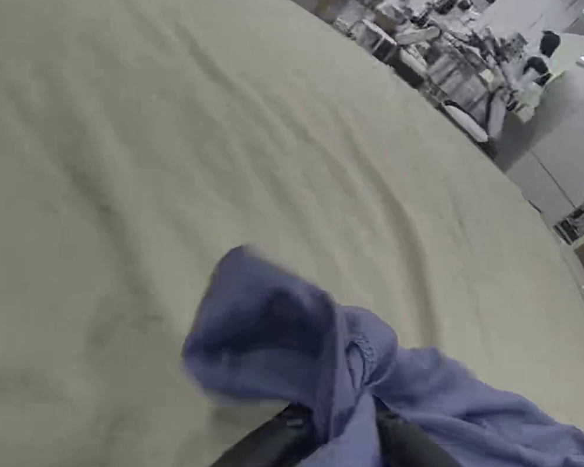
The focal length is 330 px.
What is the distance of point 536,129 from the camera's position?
2696 mm

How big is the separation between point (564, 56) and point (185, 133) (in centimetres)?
422.8

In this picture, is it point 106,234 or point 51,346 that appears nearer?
point 51,346

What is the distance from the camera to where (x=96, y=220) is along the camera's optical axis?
0.153 m

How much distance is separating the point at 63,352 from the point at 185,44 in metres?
0.323

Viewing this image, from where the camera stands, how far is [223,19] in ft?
1.410

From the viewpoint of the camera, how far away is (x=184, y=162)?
211 mm

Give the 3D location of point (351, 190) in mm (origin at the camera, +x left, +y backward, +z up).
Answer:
(-54, -303, 40)

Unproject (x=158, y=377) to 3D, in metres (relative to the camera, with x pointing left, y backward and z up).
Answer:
(0.058, -0.125, -0.059)

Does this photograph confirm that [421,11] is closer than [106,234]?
No

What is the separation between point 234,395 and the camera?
119 mm

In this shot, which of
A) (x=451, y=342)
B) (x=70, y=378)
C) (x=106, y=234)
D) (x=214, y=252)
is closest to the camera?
(x=70, y=378)

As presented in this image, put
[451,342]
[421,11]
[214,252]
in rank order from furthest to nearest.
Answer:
[421,11]
[451,342]
[214,252]

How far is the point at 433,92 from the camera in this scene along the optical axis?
3498 mm

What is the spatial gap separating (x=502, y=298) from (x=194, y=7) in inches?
22.81

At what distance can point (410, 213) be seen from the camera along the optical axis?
0.341 meters

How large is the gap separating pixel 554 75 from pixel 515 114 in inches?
26.62

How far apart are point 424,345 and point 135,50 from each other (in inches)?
14.00

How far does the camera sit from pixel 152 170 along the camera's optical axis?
192mm

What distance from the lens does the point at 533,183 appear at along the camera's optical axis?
2810mm

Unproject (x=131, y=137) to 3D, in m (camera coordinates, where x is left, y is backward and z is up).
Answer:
(0.105, -0.199, 0.063)

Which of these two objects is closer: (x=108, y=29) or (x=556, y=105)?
(x=108, y=29)

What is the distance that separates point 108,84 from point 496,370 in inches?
16.20
